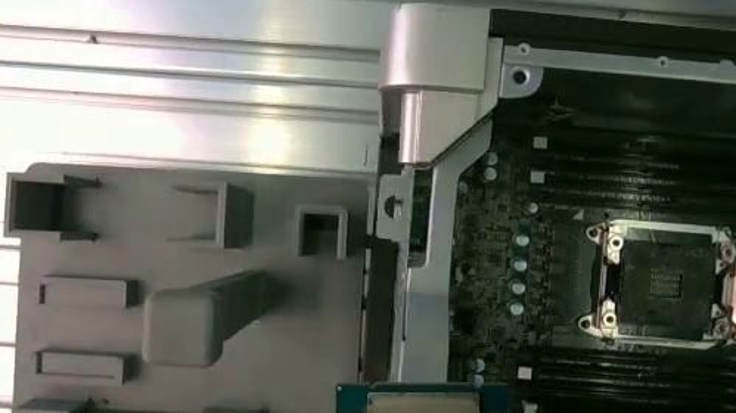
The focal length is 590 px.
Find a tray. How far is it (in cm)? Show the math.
Position in the image: (139, 238)
Opposite edges: (17, 328), (359, 342)
Size in the image = √((359 - 17)² + (342 - 328)²) = 342 px
Physical size ≈ 21.7 cm
Distance = focal length · physical size / size in the image = 590 · 21.7 / 342 = 37.4 cm
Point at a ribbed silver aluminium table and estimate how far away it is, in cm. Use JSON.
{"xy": [139, 89], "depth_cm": 37.5}
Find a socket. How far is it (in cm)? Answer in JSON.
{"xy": [654, 285], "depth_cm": 35.5}
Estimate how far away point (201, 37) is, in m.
0.375
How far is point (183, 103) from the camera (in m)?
0.375
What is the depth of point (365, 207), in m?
0.371
